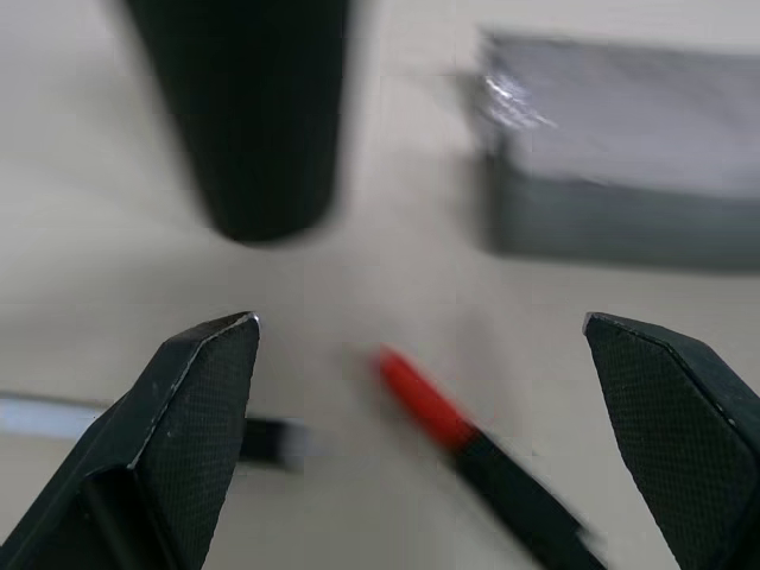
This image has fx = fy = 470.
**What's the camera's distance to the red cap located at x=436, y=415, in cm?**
The depth of the red cap located at x=436, y=415 is 13.9 cm.

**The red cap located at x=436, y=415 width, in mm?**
To fit around the red cap located at x=436, y=415, the fingers should spread 10 mm.

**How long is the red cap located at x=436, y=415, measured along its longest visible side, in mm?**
The length of the red cap located at x=436, y=415 is about 37 mm.

